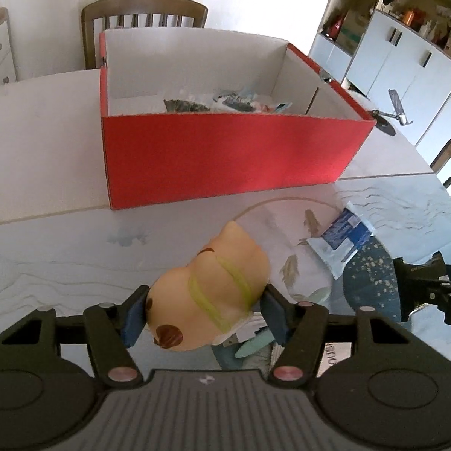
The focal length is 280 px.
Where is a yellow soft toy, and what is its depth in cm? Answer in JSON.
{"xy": [199, 303], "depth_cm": 10.8}
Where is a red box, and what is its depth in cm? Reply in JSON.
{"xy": [159, 157], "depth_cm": 21.3}
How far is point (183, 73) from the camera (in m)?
0.36
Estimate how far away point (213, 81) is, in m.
0.38
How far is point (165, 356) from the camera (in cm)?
18.7
